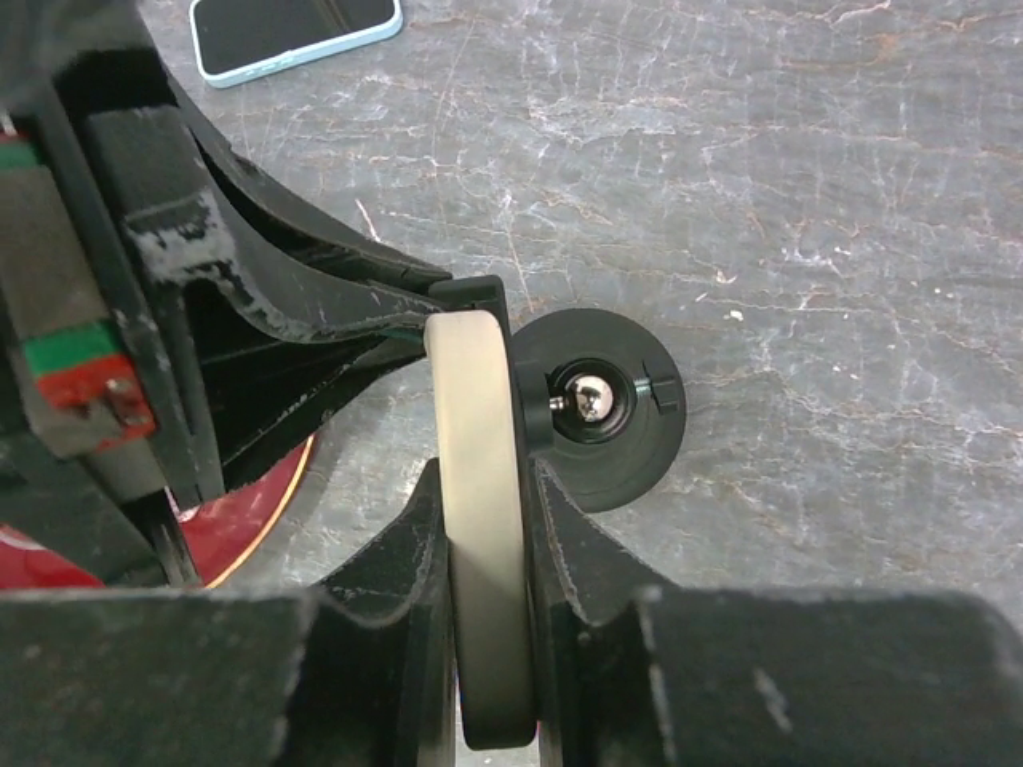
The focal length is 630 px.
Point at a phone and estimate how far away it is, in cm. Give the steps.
Location: (246, 40)
Opposite edges: (194, 43), (368, 43)
Size in pixels = 368 - 194 = 174 px
Physical size ≈ 12.8 cm
Distance = focal length * physical size / size in pixels = 630 * 12.8 / 174 = 46.3 cm
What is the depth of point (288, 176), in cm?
42.8
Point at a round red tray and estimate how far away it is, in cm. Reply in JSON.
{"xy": [226, 528], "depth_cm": 37.2}
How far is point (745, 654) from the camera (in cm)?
3.2
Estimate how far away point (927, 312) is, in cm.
36.3
